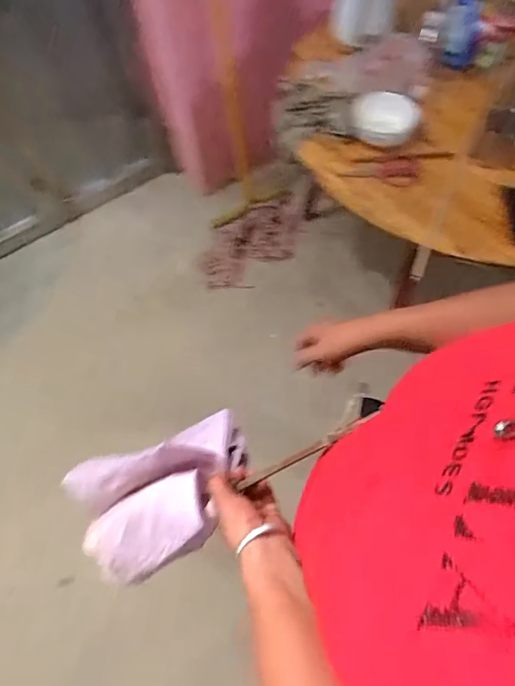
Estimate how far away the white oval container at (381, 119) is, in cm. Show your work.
Opposite edges: (349, 119), (420, 119)
Physical size: about 18.3 cm
Apparent size = 420 - 349 = 71 px
Focal length: about 450 px
Depth = focal length * physical size / apparent size = 450 * 18.3 / 71 = 116.0 cm
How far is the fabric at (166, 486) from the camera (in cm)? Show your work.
Opposite edges: (74, 500), (243, 437)
Physical size: about 21.6 cm
Apparent size = sqrt((243 - 74)^2 + (500 - 437)^2) = 180 px
Depth = focal length * physical size / apparent size = 450 * 21.6 / 180 = 54.0 cm
